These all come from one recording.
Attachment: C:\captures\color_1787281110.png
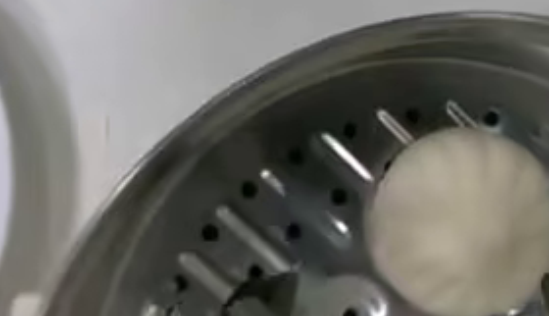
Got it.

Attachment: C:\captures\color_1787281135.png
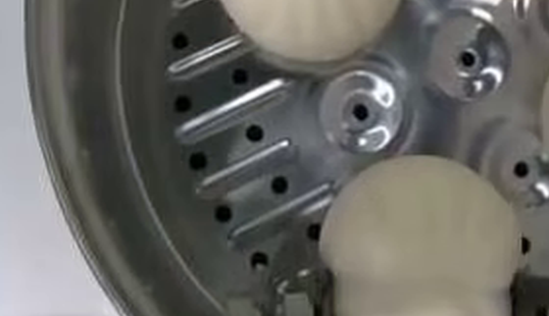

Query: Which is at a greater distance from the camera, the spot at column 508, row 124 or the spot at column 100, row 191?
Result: The spot at column 508, row 124.
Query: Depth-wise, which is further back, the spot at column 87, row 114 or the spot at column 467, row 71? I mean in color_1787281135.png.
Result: The spot at column 467, row 71.
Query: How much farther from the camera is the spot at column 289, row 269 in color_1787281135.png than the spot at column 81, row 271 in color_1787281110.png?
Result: 5.6cm.
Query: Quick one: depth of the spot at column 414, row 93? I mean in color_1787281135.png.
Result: 25.9cm.
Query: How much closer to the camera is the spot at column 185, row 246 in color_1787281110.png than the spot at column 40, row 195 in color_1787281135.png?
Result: 15.0cm.
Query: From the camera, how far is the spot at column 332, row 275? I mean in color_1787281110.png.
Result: 26.6cm.
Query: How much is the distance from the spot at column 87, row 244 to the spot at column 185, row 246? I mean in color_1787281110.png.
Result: 7.0cm.
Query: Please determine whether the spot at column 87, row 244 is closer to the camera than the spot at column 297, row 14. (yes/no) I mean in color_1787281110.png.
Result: Yes.
